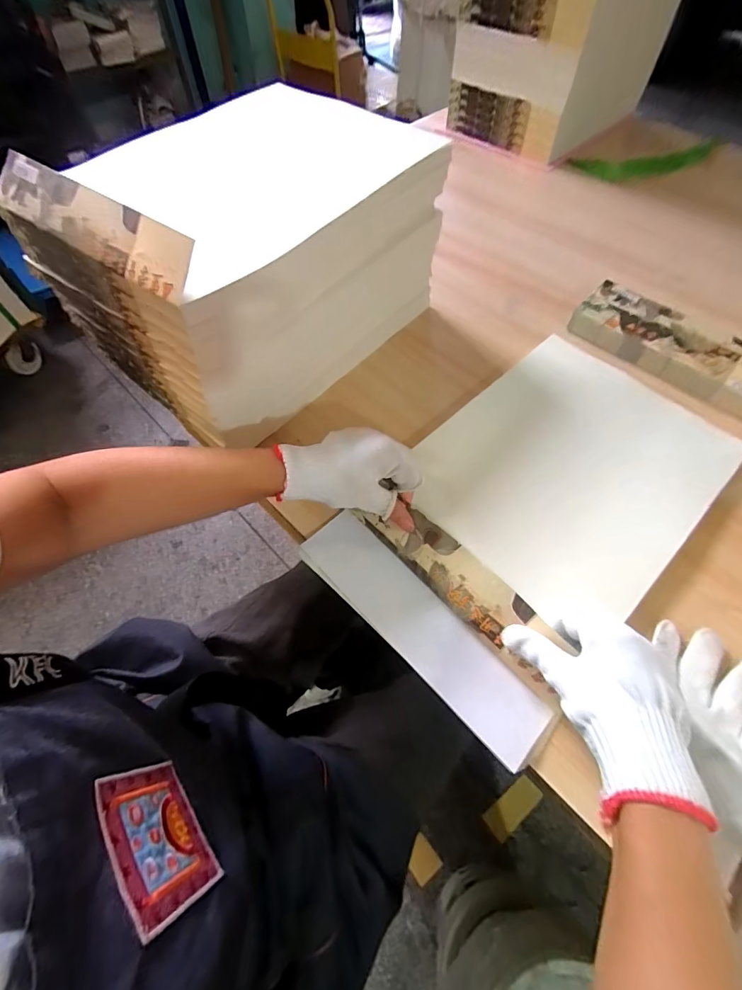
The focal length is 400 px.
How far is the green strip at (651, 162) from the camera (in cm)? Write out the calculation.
Opposite edges: (566, 166), (719, 145)
Physical span ≈ 30.0 cm
Span in the image = √((719 − 566)² + (166 − 145)²) = 154 px
Depth = focal length × physical span / span in the image = 400 × 30.0 / 154 = 77.9 cm
